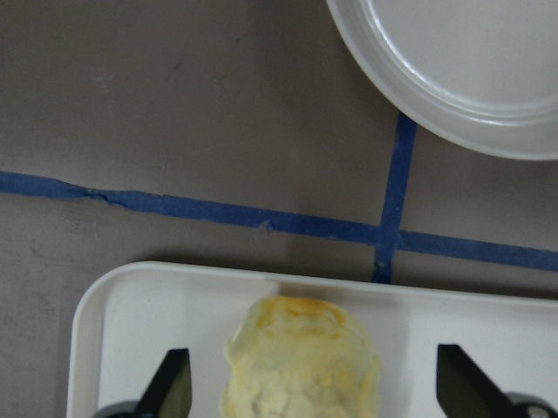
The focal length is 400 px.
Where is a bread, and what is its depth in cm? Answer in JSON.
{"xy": [302, 359], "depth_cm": 16.4}
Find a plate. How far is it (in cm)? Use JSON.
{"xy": [467, 67], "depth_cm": 19.3}
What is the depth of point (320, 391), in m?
0.162
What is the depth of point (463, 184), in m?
0.201
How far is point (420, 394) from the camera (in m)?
0.207
